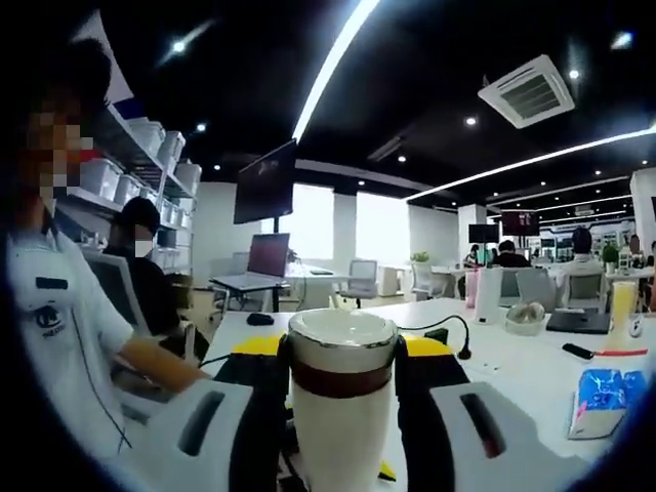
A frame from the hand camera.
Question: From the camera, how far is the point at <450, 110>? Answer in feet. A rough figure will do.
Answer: 7 ft

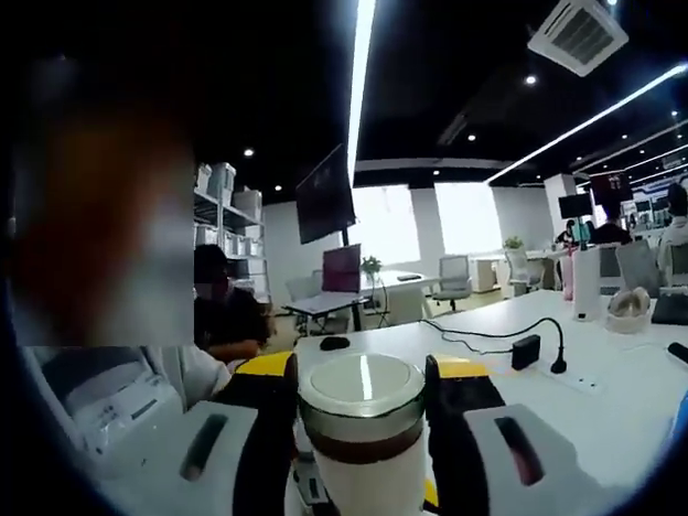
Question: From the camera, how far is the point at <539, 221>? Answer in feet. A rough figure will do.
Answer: 15 ft

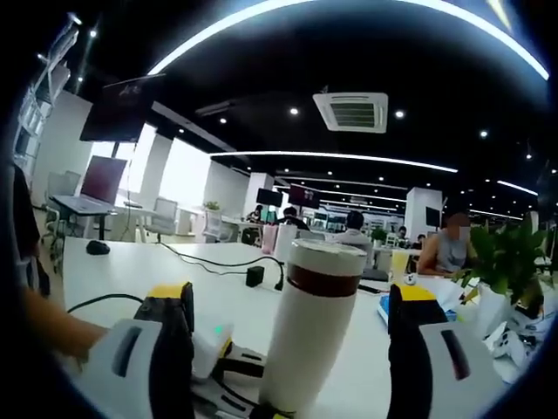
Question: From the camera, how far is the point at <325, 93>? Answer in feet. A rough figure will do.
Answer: 7 ft

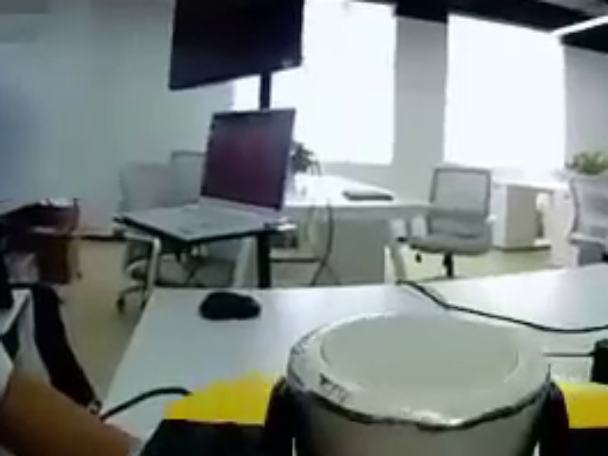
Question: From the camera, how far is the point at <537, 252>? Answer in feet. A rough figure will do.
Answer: 14 ft

